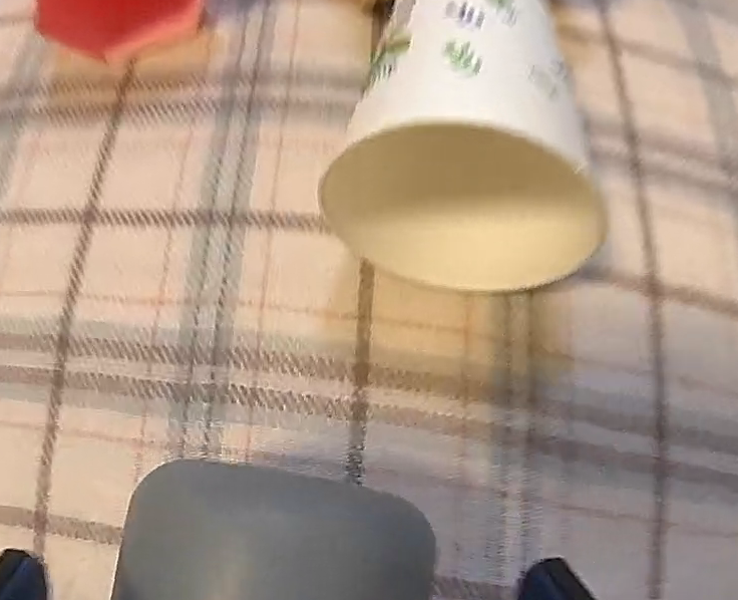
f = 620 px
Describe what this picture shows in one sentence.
A white paper cup with a small plant print lies on its side on a plaid cloth, with part of a red object at the top left and a smooth grey shape at the bottom edge.
Is the plaid-covered table near 687,435 less than 10 cm away from where the picture was taken? Return a boolean.
False
Between the point at 73,418 and the white printed paper cup near 472,142, what's closest to the camera?
The white printed paper cup near 472,142.
Say how far the plaid-covered table near 687,435 is from the point at 654,561. In centimetres, please.
4.0 cm.
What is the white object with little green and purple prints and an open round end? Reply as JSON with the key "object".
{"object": "paper cup"}
what's the gap in depth from the point at 654,561 to the point at 284,169
In centimetres, please.
4.2 cm.
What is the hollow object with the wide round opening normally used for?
Holding drinks
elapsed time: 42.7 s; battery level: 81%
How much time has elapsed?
42.7 s
